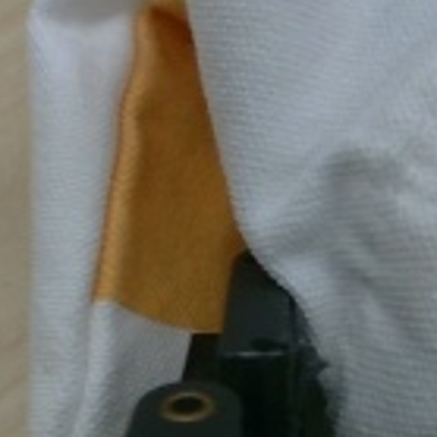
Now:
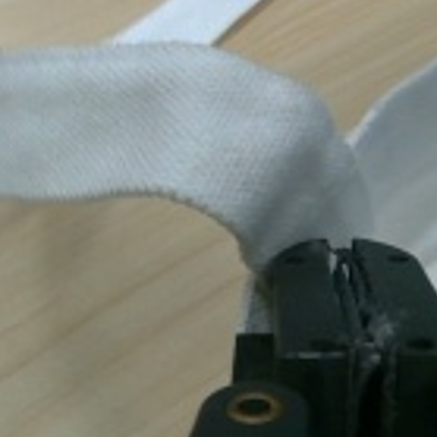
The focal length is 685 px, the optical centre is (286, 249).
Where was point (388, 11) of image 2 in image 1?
out of view
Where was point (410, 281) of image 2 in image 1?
on the gripper
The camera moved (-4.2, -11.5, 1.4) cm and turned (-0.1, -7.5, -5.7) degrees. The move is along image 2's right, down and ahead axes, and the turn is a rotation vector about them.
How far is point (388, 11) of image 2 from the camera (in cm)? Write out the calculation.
In image 1: out of view, so can't triangulate
Depth by eye ≈ 21.5 cm
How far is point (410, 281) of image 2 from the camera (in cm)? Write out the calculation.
In image 1: it moves with the camera, so can't triangulate
Depth by eye ≈ 9.4 cm
